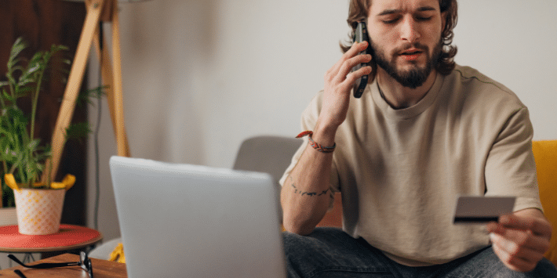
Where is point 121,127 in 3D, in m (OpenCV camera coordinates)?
(-0.67, -0.05, 2.48)

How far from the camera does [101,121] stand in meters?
3.00

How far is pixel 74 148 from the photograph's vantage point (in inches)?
115

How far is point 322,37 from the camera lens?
2.41 meters

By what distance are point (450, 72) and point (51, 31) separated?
207cm

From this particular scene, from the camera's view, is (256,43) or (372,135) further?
(256,43)

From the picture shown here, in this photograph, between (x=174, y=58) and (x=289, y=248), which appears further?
(x=174, y=58)

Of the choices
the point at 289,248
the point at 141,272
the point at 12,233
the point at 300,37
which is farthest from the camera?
the point at 300,37

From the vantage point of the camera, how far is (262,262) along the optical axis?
65cm

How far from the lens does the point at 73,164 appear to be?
2934mm

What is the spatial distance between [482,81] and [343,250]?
1.77 feet

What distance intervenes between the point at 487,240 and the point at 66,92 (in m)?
1.78

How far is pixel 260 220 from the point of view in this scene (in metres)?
0.64

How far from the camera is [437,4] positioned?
1.44m

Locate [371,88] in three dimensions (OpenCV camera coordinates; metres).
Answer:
(0.24, -0.13, 1.50)

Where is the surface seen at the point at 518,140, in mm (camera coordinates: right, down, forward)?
(532, 4, 1296)

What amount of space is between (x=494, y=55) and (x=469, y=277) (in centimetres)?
112

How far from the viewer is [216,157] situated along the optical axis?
8.82 ft

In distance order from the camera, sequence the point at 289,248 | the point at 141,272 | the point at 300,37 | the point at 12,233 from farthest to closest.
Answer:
the point at 300,37 > the point at 12,233 > the point at 289,248 > the point at 141,272

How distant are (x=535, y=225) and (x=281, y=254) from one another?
1.67 ft

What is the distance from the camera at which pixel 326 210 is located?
4.54 ft

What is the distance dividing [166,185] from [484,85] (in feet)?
3.13
